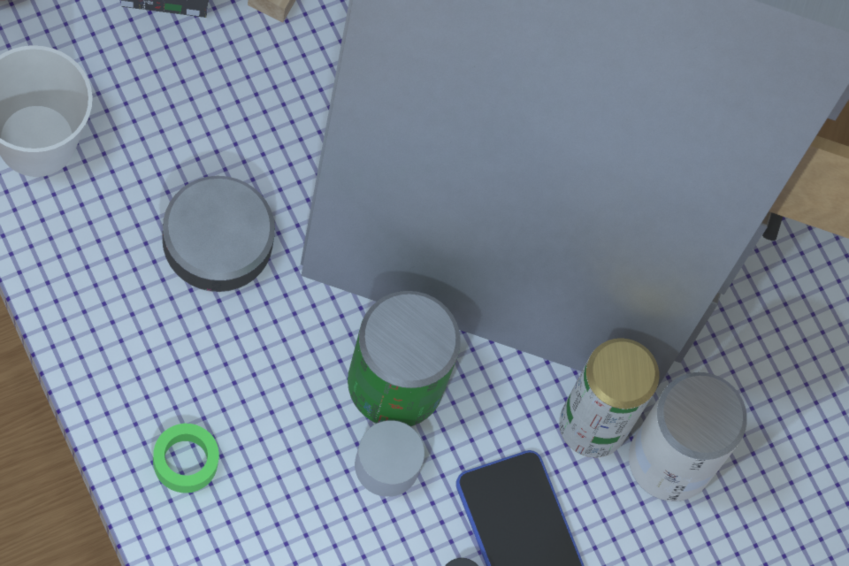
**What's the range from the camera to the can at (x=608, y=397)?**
1.89 metres

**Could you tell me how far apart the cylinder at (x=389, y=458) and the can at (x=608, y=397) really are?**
0.18 metres

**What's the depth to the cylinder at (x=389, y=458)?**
1.96 metres

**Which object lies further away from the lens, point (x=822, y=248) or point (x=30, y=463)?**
point (x=30, y=463)

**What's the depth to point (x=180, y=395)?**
1.99 metres

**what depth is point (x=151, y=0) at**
2.08 metres

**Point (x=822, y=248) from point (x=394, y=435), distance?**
0.39 metres

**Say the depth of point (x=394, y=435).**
1.96 metres

